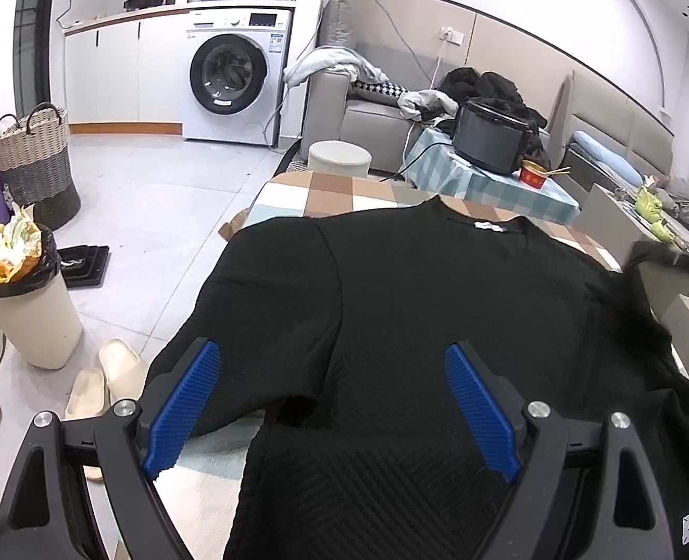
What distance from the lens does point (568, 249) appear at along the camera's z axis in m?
0.532

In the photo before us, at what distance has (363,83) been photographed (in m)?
1.689

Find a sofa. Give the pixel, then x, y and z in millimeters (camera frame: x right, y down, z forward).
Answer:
[372,110], at (162, -938, 1612)

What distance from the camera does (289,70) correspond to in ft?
5.000

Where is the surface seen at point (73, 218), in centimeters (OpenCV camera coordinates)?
(-134.7, -28.6, 116.0)

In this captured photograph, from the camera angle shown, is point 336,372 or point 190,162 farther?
point 190,162

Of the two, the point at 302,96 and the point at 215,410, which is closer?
the point at 215,410

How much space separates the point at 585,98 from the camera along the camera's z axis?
1.974 m

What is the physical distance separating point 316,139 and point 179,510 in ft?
5.800

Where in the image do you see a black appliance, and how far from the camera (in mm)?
(491,136), 1057 mm

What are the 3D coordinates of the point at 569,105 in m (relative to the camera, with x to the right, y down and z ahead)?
(2.043, -1.505, 2.037)

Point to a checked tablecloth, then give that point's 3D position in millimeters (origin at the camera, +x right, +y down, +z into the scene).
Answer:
(320,193), at (-42, -149, 544)

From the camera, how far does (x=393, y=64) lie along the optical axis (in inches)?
77.21

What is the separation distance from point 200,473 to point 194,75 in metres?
2.164

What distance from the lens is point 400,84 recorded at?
203.1 centimetres

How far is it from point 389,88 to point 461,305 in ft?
6.512

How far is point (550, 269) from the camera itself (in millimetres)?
461

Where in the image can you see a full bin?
(28,302)

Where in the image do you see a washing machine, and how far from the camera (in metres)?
(231, 78), 1.675 metres

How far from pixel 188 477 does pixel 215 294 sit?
0.169 metres

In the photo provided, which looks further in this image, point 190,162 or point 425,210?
point 190,162

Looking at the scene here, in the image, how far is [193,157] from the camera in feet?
5.955
